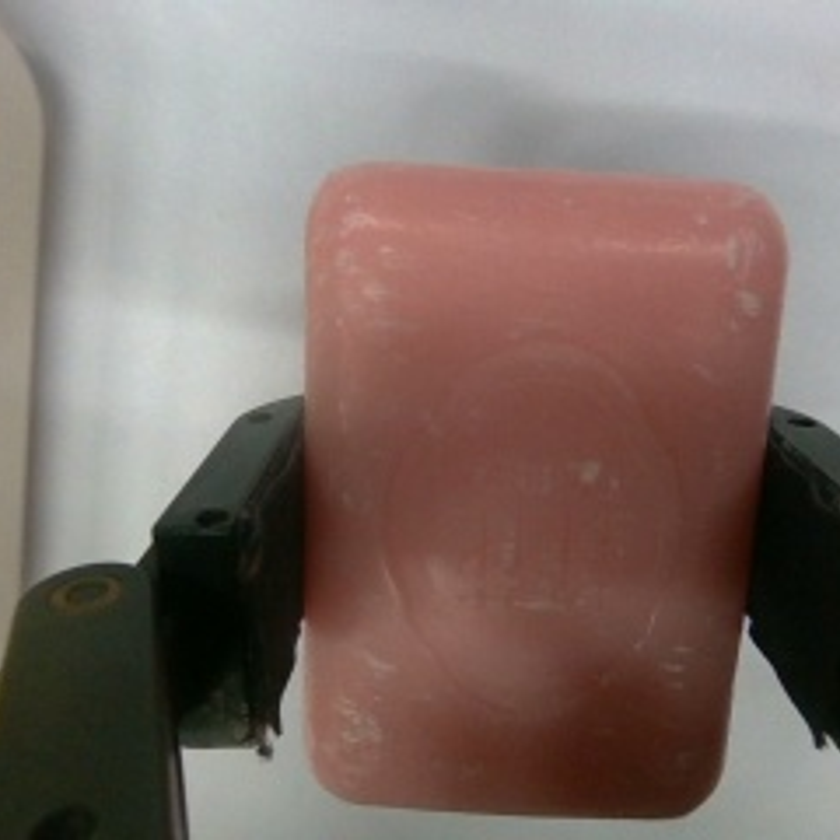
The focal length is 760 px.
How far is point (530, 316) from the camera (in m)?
0.07
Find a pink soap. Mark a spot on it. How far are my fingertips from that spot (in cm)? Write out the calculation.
Where the fingertips would meet: at (503, 463), depth: about 11.2 cm
Pink soap: at (544, 306), depth: about 6.9 cm
Forward = object depth - fingertip depth = 6.9 - 11.2 = -4.3 cm
Right of the fingertips: about 0.0 cm
Down from the fingertips: about -1.7 cm
Straight-line distance = sqrt(forward^2 + right^2 + down^2) = sqrt((-4.3)^2 + 0.0^2 + (-1.7)^2) = 4.6 cm
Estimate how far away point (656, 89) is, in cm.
13.7
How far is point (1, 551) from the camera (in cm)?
13.6
